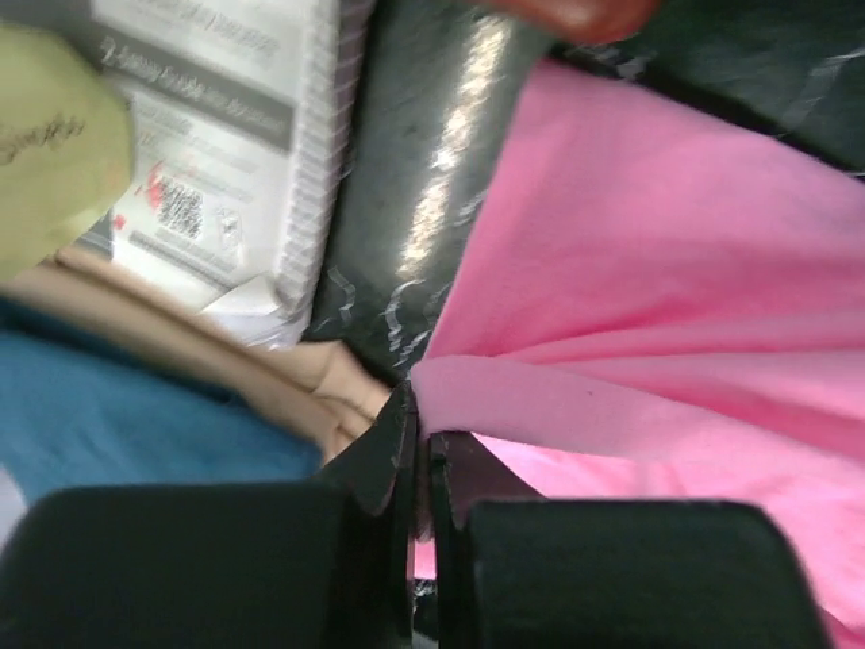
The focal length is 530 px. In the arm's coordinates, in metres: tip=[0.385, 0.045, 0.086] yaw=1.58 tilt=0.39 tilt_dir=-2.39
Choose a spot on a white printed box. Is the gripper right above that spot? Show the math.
White printed box: at (223, 149)
Where the gripper would land: (466, 310)
Offset right in the picture ≈ -0.097 m
Offset up in the picture ≈ 0.046 m
Picture right, in the arm's axes = (cos(yaw), sin(yaw)) = (cos(1.58), sin(1.58)) = (-0.009, 1.000)
Picture up, in the arm's axes = (-sin(yaw), cos(yaw)) = (-1.000, -0.009)
Move = offset right × picture right + offset up × picture up = -0.097 × (-0.009, 1.000) + 0.046 × (-1.000, -0.009) = (-0.045, -0.097) m
Target = tip + move = (0.385, 0.045) + (-0.045, -0.097) = (0.340, -0.052) m
Distance to move = √((-0.045)² + (-0.097)²) = 0.107 m
Lined up (within 0.02 m)? 0.107 ≥ 0.02, so no
